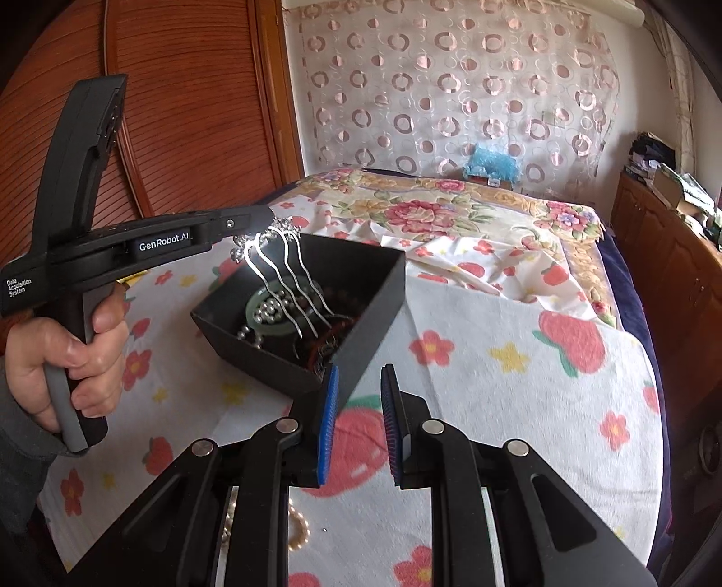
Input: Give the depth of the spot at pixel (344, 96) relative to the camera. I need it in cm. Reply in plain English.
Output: 164.0 cm from the camera.
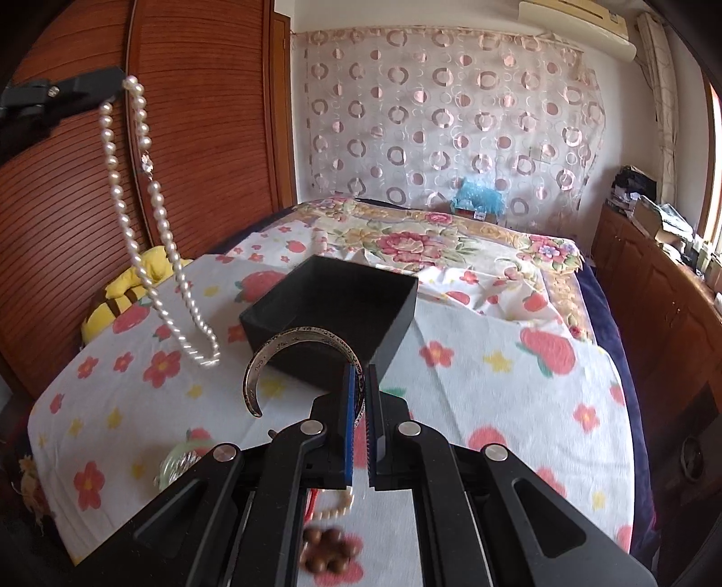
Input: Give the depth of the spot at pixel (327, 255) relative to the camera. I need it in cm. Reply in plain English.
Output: 100.8 cm from the camera.
